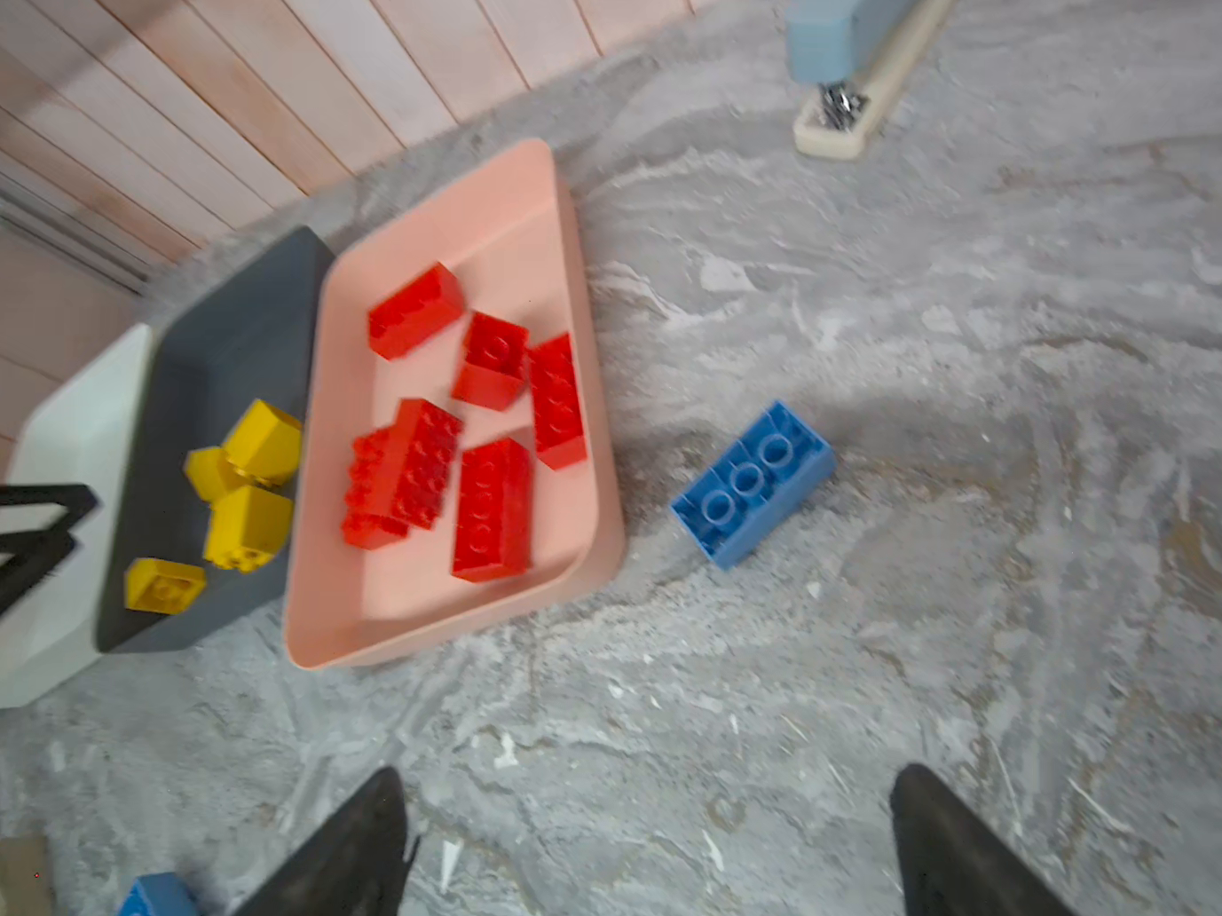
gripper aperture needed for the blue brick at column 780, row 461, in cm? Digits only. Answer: 4
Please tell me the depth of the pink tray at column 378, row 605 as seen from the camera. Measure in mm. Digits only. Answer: 336
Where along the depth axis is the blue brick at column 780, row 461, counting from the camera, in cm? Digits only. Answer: 25
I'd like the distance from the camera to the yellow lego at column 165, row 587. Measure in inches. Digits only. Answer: 16
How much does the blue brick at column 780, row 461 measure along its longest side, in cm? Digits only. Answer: 7
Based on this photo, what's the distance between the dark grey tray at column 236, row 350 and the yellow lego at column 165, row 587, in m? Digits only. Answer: 0.21
